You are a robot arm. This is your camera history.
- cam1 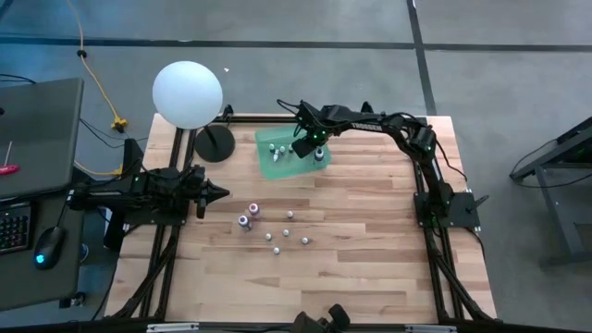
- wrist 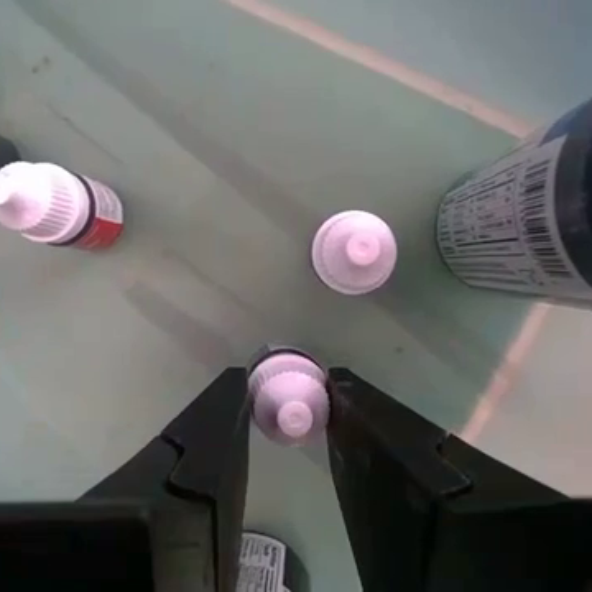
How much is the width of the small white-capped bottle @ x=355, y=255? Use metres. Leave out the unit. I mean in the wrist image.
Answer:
0.018
